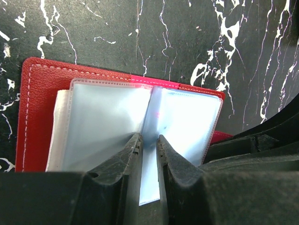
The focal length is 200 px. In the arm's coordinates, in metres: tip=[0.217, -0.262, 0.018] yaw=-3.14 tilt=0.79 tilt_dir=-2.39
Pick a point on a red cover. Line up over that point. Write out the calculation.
Red cover: at (36, 94)
Where the gripper would land: (148, 138)
Error right in the image ≈ -0.066 m
Error up in the image ≈ 0.043 m
Image right, in the arm's axes = (cos(yaw), sin(yaw)) = (cos(-3.14), sin(-3.14)) = (-1.000, -0.002)
Image up, in the arm's axes = (-sin(yaw), cos(yaw)) = (0.002, -1.000)
Move = error right × image right + error up × image up = -0.066 × (-1.000, -0.002) + 0.043 × (0.002, -1.000) = (0.066, -0.043) m
Goal = tip + move = (0.217, -0.262) + (0.066, -0.043) = (0.283, -0.305) m
Length of the move = √(0.066² + (-0.043)²) = 0.079 m
Lined up to begin with (within 0.02 m)? 0.079 ≥ 0.02, so no
